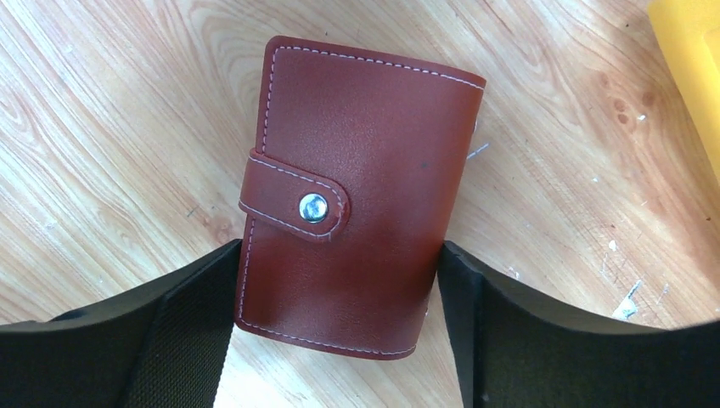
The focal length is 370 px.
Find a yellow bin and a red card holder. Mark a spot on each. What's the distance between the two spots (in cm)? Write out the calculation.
Yellow bin: at (683, 19), depth ≈ 10.7 cm
Red card holder: at (368, 112), depth ≈ 11.5 cm
Offset in the image plane ≈ 9.6 cm
Depth offset = 11.5 − 10.7 = 0.8 cm
Total distance = √(offset in the image plane² + depth offset²) = √(9.6² + 0.8²) = 9.6 cm
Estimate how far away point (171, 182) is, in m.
0.15
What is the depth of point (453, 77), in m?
0.12
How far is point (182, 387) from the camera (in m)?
0.09
